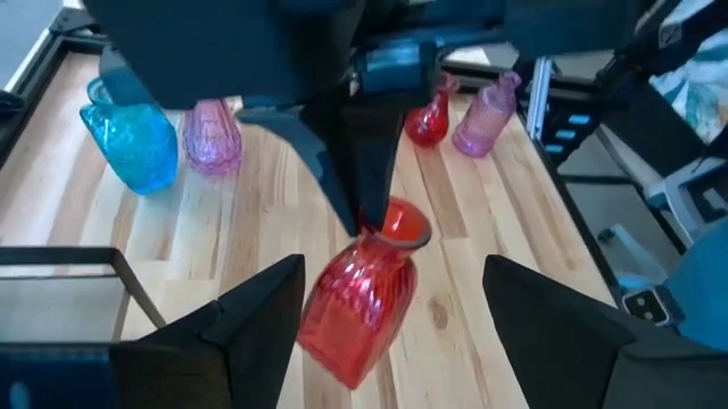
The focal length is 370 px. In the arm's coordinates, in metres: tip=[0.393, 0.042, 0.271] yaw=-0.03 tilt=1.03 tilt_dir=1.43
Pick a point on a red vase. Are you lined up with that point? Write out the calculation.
Red vase: at (360, 299)
Spot straight below the gripper: (344, 378)
Gap right in the picture ≈ 0.001 m
Gap up in the picture ≈ 0.027 m
Picture right, in the arm's axes = (cos(yaw), sin(yaw)) = (cos(-0.03), sin(-0.03)) = (1.000, -0.030)
Picture up, in the arm's axes = (-sin(yaw), cos(yaw)) = (0.030, 1.000)
Move = gap right · picture right + gap up · picture up = 0.001 · (1.000, -0.030) + 0.027 · (0.030, 1.000) = (0.002, 0.027) m
Target = tip + move = (0.393, 0.042) + (0.002, 0.027) = (0.395, 0.069) m
Distance to move = √(0.002² + 0.027²) = 0.027 m
Lined up (within 0.02 m)? 0.027 ≥ 0.02, so no
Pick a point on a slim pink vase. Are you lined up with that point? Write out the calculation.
Slim pink vase: at (213, 138)
Spot straight below the gripper: (344, 378)
Gap right in the picture ≈ -0.151 m
Gap up in the picture ≈ 0.276 m
Picture right, in the arm's axes = (cos(yaw), sin(yaw)) = (cos(-0.03), sin(-0.03)) = (1.000, -0.030)
Picture up, in the arm's axes = (-sin(yaw), cos(yaw)) = (0.030, 1.000)
Move = gap right · picture right + gap up · picture up = -0.151 · (1.000, -0.030) + 0.276 · (0.030, 1.000) = (-0.143, 0.281) m
Target = tip + move = (0.393, 0.042) + (-0.143, 0.281) = (0.250, 0.323) m
Distance to move = √((-0.143)² + 0.281²) = 0.315 m
Lined up (within 0.02 m)? 0.315 ≥ 0.02, so no
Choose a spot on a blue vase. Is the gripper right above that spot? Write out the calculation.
Blue vase: at (132, 130)
Spot straight below the gripper: (344, 378)
Gap right in the picture ≈ -0.208 m
Gap up in the picture ≈ 0.225 m
Picture right, in the arm's axes = (cos(yaw), sin(yaw)) = (cos(-0.03), sin(-0.03)) = (1.000, -0.030)
Picture up, in the arm's axes = (-sin(yaw), cos(yaw)) = (0.030, 1.000)
Move = gap right · picture right + gap up · picture up = -0.208 · (1.000, -0.030) + 0.225 · (0.030, 1.000) = (-0.201, 0.231) m
Target = tip + move = (0.393, 0.042) + (-0.201, 0.231) = (0.192, 0.273) m
Distance to move = √((-0.201)² + 0.231²) = 0.306 m
Lined up (within 0.02 m)? 0.306 ≥ 0.02, so no
